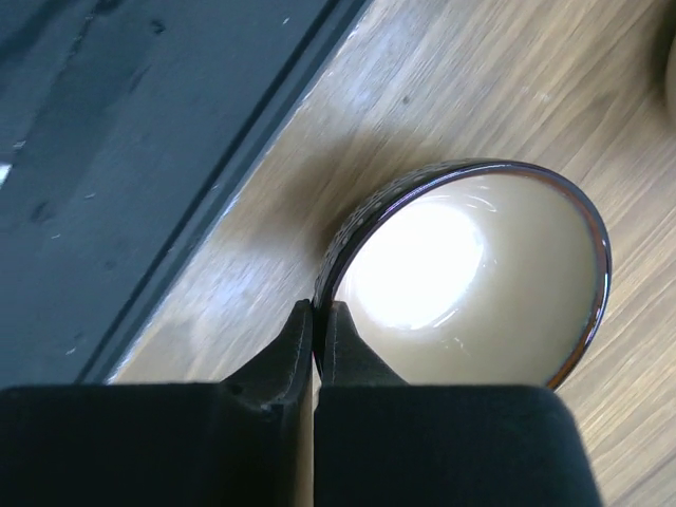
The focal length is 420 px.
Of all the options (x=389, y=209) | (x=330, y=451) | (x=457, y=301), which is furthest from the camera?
(x=457, y=301)

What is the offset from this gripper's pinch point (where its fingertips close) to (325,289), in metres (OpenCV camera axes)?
(0.001, -0.009, -0.016)

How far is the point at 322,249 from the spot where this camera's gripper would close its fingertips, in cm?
4.5

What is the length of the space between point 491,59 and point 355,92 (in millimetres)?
59

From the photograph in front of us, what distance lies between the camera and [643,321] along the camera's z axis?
0.254 metres

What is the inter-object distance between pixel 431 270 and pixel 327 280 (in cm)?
6.3

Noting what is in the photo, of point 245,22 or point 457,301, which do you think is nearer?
point 245,22

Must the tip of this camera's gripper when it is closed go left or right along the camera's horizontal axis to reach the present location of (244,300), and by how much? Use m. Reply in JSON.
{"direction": "left", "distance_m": 0.038}

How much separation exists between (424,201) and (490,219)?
0.094ft

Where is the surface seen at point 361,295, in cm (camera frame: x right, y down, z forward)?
(0.9, 1.7, 17.5)

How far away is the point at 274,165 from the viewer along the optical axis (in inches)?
6.65

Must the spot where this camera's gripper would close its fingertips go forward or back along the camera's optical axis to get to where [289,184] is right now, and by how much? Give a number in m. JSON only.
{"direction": "forward", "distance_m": 0.024}

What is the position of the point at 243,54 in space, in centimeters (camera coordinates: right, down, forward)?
(-3.6, -7.3, 15.0)

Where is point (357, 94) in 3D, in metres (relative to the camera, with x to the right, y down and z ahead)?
(0.007, -0.064, 0.164)

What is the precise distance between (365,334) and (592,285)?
92mm

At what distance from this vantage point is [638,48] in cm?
18.1

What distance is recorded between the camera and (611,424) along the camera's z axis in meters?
0.290

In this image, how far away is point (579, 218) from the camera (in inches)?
5.81

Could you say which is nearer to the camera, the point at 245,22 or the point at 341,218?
the point at 245,22

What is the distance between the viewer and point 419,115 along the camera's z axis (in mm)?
173

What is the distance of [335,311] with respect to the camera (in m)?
0.132

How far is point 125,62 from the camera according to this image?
14.3cm

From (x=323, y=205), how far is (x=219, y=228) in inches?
1.79

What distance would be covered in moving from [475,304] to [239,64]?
0.138 meters

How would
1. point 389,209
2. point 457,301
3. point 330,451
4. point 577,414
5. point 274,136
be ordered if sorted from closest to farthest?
1. point 330,451
2. point 389,209
3. point 274,136
4. point 457,301
5. point 577,414

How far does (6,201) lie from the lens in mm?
153

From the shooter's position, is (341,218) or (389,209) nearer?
(389,209)
